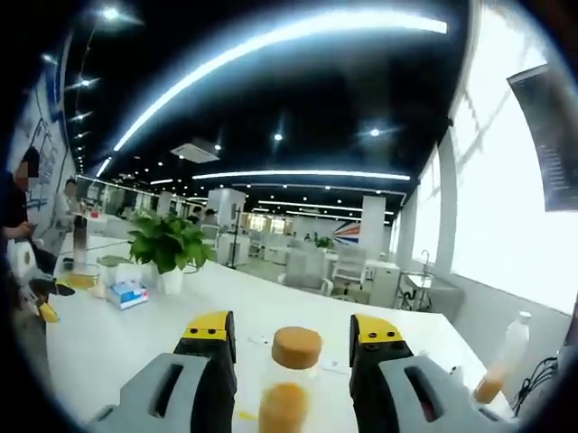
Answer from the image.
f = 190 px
Relative to the camera, pixel [254, 182] is deeper than pixel [394, 126] by 274 centimeters.
Relative to the camera, pixel [293, 197] is deeper than pixel [430, 199] by 254 centimeters.
Relative to the camera, pixel [384, 286] is deeper than pixel [183, 287] by 181 centimeters.
Going straight from pixel [394, 126] to pixel [293, 197] covers 333 centimeters.
